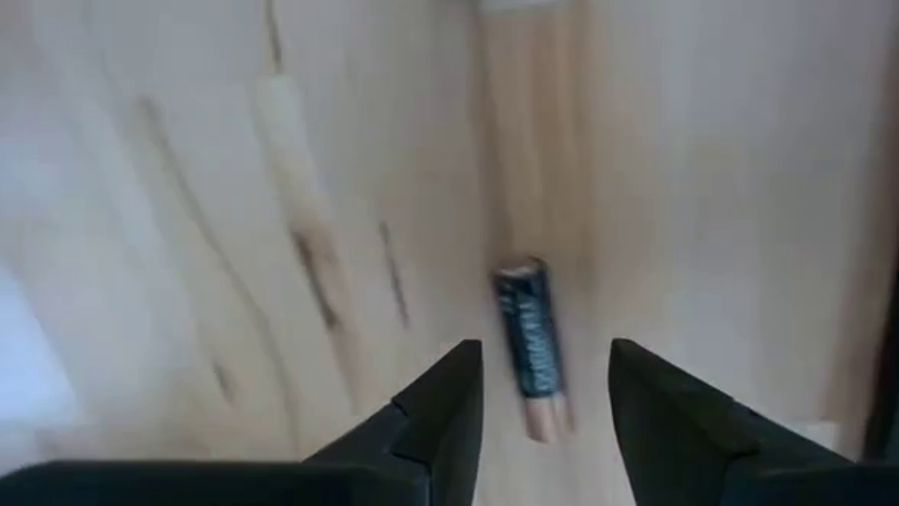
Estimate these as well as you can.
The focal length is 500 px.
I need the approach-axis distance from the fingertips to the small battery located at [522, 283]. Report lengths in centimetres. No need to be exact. That'd be 2 centimetres.
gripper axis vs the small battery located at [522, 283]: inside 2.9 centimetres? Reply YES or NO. YES
